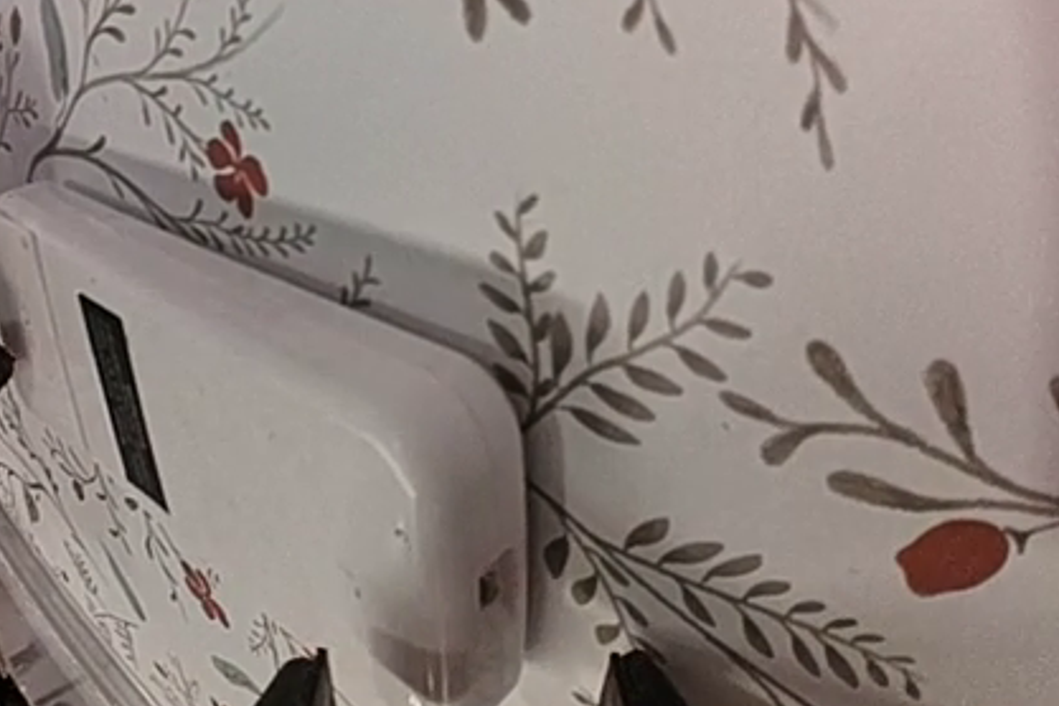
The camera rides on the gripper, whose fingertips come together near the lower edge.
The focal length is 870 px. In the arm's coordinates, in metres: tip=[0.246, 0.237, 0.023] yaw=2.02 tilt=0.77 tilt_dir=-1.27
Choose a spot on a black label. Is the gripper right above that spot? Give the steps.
Black label: pixel (107, 339)
Where the gripper would land: (464, 694)
Offset right in the picture ~ -0.072 m
Offset up in the picture ~ 0.026 m
Picture right, in the arm's axes = (cos(yaw), sin(yaw)) = (cos(2.02), sin(2.02)) = (-0.434, 0.901)
Picture up, in the arm's axes = (-sin(yaw), cos(yaw)) = (-0.901, -0.434)
Move = offset right * picture right + offset up * picture up = -0.072 * (-0.434, 0.901) + 0.026 * (-0.901, -0.434) = (0.008, -0.076) m
Goal = tip + move = (0.246, 0.237) + (0.008, -0.076) = (0.254, 0.161) m
Distance to move = sqrt(0.008**2 + (-0.076)**2) = 0.076 m
Lined up (within 0.02 m)? 0.076 >= 0.02, so no
